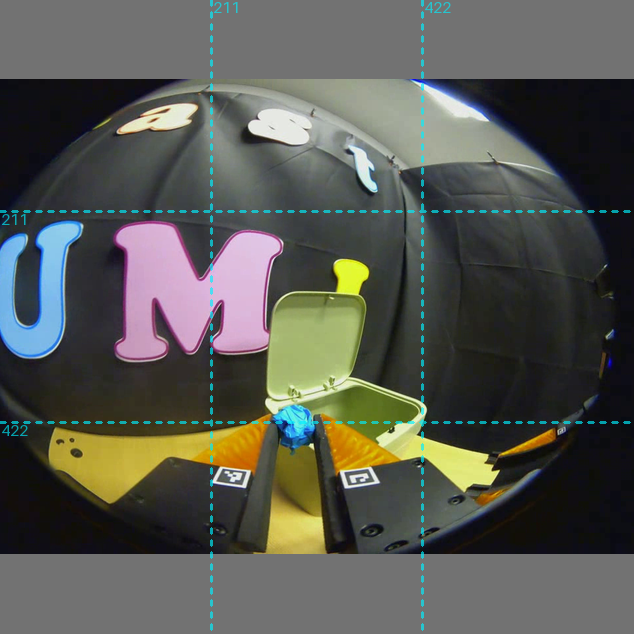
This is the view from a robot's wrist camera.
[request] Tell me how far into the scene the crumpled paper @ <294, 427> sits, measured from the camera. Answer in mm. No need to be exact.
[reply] approximately 118 mm
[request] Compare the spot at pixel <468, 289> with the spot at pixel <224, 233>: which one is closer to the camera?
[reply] the spot at pixel <224, 233>
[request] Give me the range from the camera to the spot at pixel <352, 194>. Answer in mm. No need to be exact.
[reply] approximately 638 mm
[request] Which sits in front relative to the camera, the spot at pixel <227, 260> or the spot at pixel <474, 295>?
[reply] the spot at pixel <227, 260>
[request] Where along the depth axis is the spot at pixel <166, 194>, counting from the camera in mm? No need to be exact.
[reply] approximately 265 mm
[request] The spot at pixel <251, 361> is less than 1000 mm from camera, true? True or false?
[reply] true
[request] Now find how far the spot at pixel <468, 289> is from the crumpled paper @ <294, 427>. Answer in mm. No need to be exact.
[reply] approximately 916 mm
